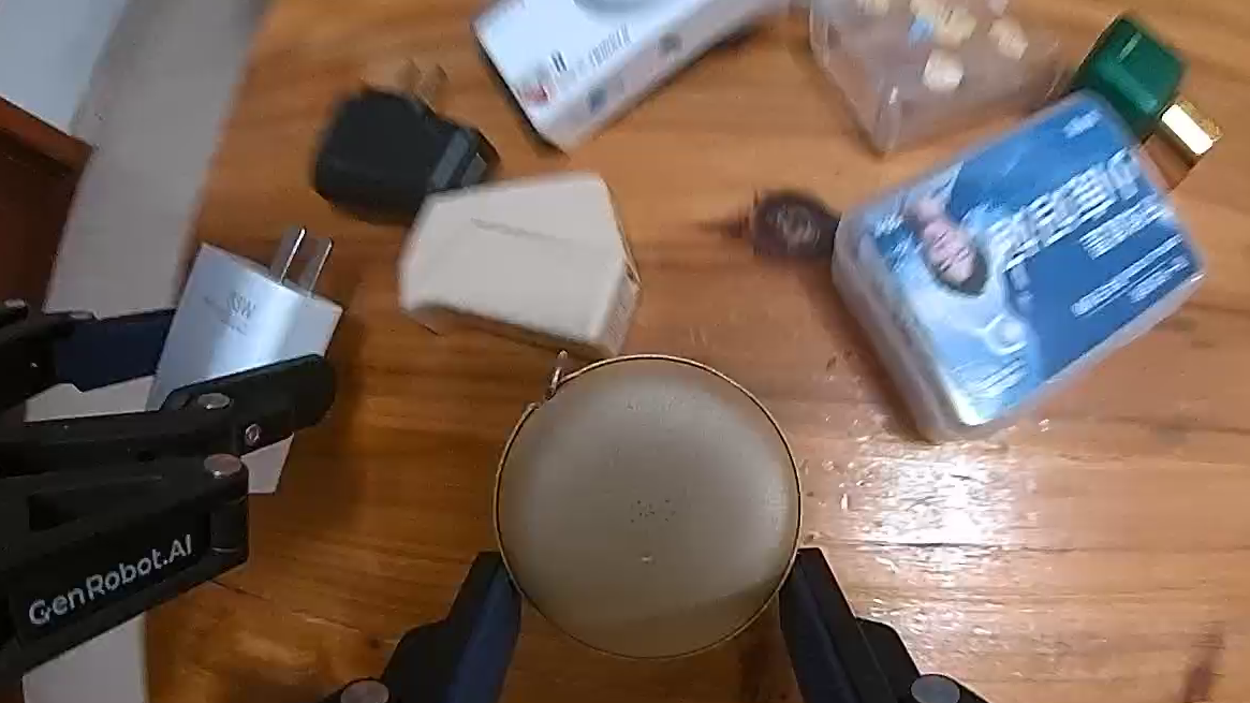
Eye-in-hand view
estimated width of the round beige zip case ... 5 cm
